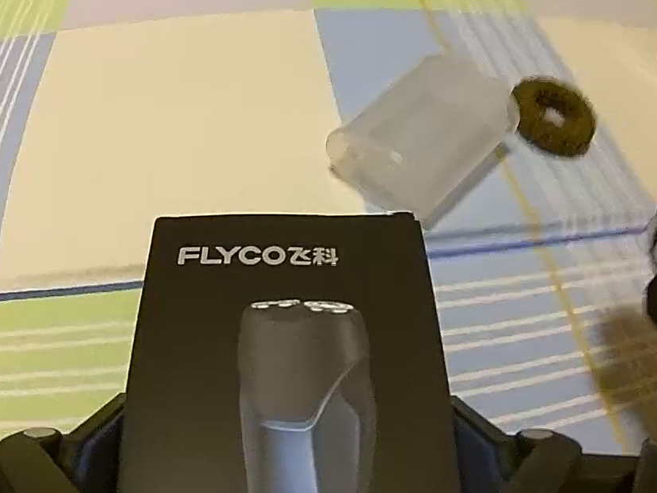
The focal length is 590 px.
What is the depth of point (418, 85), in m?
0.239
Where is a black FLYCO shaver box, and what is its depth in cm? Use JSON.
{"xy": [286, 433], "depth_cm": 12.5}
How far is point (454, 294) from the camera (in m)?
0.212
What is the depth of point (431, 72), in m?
0.245
